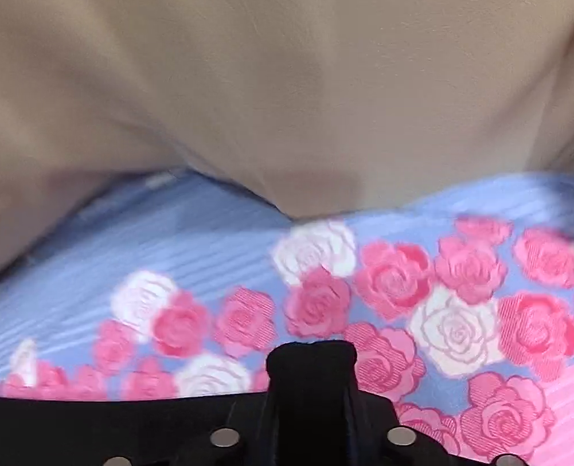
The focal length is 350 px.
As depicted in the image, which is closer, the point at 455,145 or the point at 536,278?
the point at 536,278

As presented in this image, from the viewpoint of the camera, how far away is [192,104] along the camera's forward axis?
0.130 meters

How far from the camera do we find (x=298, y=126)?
5.35 inches

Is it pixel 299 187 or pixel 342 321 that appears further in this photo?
pixel 299 187

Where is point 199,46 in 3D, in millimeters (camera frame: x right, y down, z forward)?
(-30, -63, 106)

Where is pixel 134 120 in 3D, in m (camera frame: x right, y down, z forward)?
(-0.068, -0.052, 0.143)

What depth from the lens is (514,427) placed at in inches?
3.31

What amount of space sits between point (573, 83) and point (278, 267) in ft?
0.533

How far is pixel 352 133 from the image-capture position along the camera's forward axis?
0.139 metres

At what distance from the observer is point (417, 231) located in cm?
13.9

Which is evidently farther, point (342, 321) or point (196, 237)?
point (196, 237)

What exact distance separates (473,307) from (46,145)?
0.657ft

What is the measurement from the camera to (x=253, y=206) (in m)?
0.170

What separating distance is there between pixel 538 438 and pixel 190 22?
6.88 inches

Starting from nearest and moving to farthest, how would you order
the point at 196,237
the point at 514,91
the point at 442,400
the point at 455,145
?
the point at 442,400
the point at 514,91
the point at 455,145
the point at 196,237

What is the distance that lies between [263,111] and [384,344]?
9.7 cm

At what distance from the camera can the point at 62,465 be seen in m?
0.105

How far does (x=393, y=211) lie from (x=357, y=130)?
0.038 meters

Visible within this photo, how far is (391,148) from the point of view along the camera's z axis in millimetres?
144

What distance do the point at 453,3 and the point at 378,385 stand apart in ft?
0.435

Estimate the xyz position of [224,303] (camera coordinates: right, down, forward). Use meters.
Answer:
(-0.026, 0.029, 0.145)

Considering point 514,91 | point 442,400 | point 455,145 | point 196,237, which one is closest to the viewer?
point 442,400

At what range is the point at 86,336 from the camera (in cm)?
15.3
